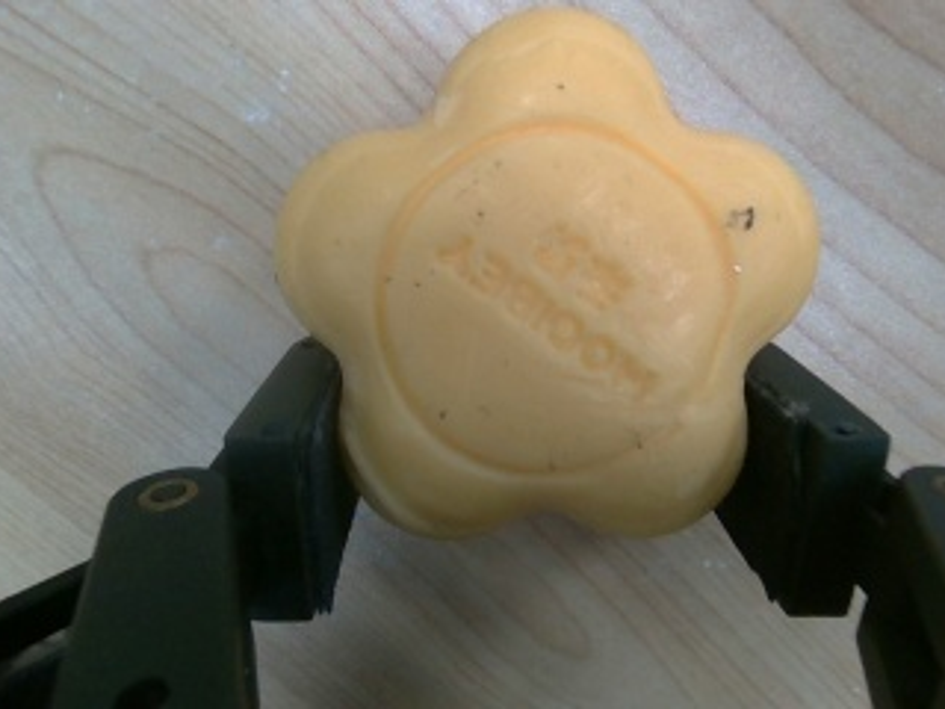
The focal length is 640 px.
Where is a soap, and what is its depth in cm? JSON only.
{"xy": [547, 249], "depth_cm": 6.5}
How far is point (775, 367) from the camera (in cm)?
8.3
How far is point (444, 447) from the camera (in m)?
0.07
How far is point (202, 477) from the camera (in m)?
0.07
